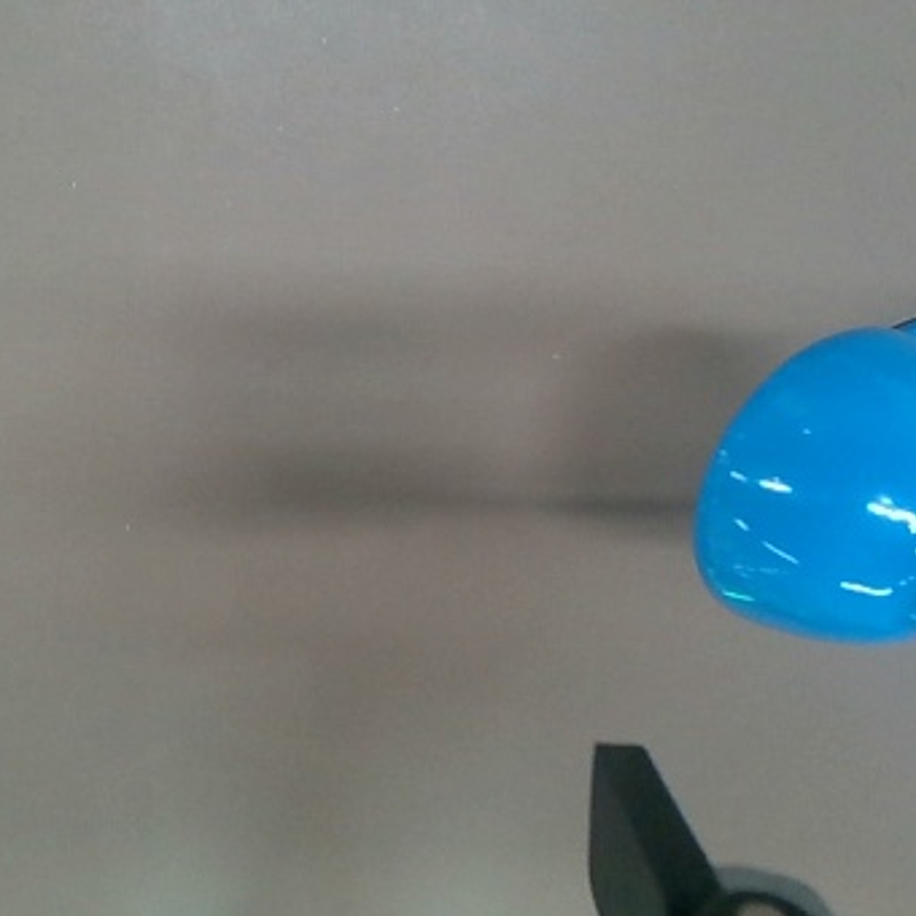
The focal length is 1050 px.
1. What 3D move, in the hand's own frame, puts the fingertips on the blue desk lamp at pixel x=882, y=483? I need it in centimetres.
right 16.9 centimetres, then up 1.3 centimetres, then forward 15.1 centimetres
